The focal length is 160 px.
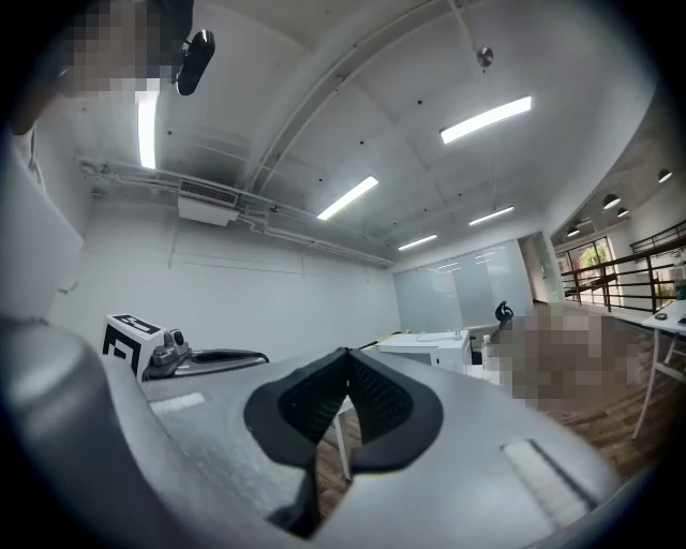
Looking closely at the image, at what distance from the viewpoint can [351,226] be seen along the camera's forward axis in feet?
15.18

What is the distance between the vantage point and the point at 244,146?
1630 millimetres

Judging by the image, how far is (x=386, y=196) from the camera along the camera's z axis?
11.324 feet

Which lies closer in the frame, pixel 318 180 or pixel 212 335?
pixel 212 335

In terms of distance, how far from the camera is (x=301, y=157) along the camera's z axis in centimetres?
220.6

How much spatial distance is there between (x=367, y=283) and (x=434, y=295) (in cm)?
221.1

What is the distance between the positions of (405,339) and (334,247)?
3013mm

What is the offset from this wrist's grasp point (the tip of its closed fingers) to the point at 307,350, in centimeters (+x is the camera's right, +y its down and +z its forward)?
(-81.0, 157.1, 291.4)

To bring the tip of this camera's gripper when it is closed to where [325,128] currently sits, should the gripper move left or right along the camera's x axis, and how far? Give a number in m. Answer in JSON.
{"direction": "left", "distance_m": 0.298}

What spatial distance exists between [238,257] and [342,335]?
280.7cm

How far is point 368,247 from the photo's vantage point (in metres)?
4.91

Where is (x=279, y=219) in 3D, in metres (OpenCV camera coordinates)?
(-1.340, -0.998, 2.956)

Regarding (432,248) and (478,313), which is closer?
(478,313)

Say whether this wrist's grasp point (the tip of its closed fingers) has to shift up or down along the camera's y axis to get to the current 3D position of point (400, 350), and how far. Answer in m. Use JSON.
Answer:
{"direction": "down", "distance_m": 0.312}

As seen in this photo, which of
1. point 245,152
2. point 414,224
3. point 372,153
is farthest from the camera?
point 414,224

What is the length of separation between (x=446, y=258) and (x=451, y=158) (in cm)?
303.7

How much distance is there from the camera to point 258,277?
9.207 ft

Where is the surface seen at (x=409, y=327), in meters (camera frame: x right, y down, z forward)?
(2.159, 1.989, 5.191)

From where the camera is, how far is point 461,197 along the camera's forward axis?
346.8cm

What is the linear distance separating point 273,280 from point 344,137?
108.50 inches

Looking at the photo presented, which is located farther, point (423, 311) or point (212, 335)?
point (423, 311)

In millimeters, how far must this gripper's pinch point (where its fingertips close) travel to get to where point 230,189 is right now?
2581

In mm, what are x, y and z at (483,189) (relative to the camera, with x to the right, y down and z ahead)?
(3406, -2018, 3059)

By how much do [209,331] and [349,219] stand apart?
3.93 m

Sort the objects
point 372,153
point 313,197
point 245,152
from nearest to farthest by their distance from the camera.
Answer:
1. point 245,152
2. point 372,153
3. point 313,197

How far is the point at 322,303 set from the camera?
359.5cm

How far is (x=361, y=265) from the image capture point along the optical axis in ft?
16.09
